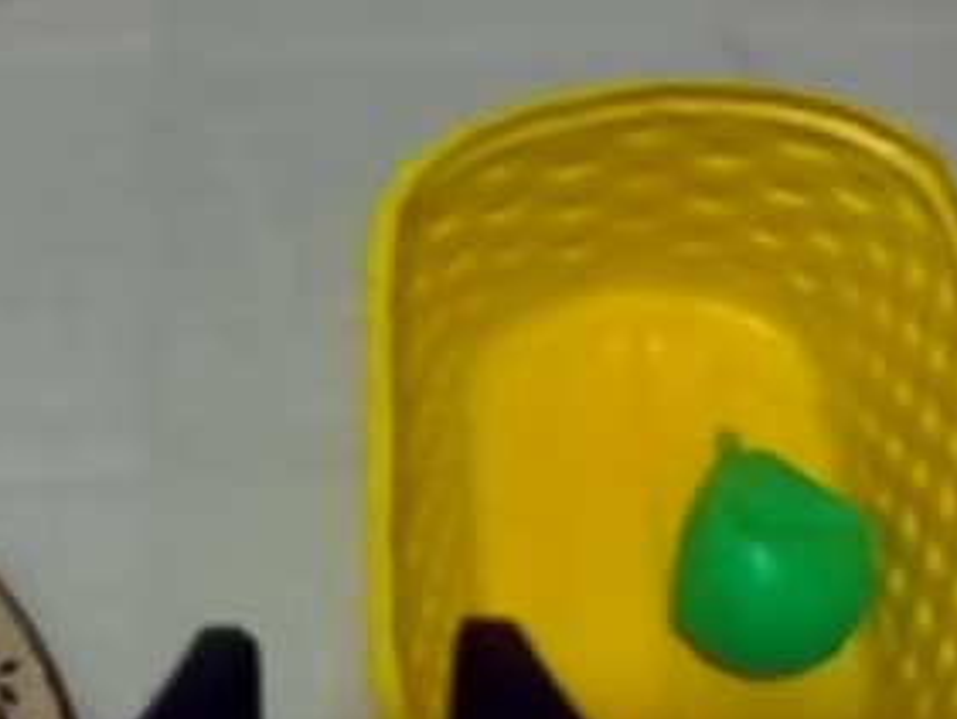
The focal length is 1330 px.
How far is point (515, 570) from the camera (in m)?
0.439
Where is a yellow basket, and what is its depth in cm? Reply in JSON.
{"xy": [941, 322], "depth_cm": 38.4}
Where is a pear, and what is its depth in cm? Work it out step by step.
Pixel: (778, 560)
Endpoints: (732, 669), (813, 482)
Size in pixels = √((813 − 732)² + (669 − 482)²) = 204 px
True size ≈ 6.4 cm
Distance = focal length × true size / size in pixels = 1330 × 6.4 / 204 = 41.7 cm
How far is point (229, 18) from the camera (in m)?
0.556
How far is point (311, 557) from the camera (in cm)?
45.0
